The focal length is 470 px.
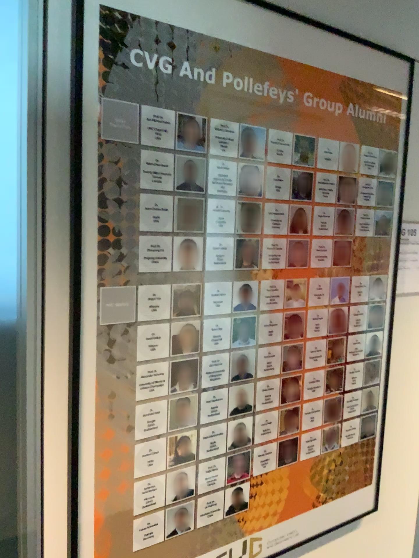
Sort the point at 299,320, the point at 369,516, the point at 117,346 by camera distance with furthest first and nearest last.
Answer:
the point at 369,516
the point at 299,320
the point at 117,346

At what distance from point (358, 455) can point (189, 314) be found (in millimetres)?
728

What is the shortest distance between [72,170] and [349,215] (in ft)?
2.33

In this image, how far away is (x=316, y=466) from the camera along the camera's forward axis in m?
1.23

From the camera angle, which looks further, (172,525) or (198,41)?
(172,525)

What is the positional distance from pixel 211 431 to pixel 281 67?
32.3 inches

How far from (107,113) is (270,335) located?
60 cm

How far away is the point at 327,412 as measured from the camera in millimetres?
1233

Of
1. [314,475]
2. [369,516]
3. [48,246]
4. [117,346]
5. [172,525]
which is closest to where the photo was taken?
[48,246]

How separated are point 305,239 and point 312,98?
1.09 ft

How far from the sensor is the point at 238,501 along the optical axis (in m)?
1.10

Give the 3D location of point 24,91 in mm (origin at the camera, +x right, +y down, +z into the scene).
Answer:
(-323, -317, 817)

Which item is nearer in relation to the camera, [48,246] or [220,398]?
[48,246]

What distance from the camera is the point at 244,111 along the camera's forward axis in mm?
990

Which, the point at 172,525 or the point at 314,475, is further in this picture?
the point at 314,475

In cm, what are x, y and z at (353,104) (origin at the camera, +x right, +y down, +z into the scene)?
(36, -42, 117)

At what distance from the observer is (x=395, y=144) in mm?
1266

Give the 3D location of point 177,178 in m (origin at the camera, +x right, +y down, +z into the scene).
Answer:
(-0.06, -0.19, 0.92)

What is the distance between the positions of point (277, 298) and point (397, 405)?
634 mm

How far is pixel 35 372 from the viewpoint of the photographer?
837 millimetres

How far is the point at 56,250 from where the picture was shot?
0.83 m

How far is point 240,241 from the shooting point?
3.35 feet

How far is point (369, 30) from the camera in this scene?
120cm
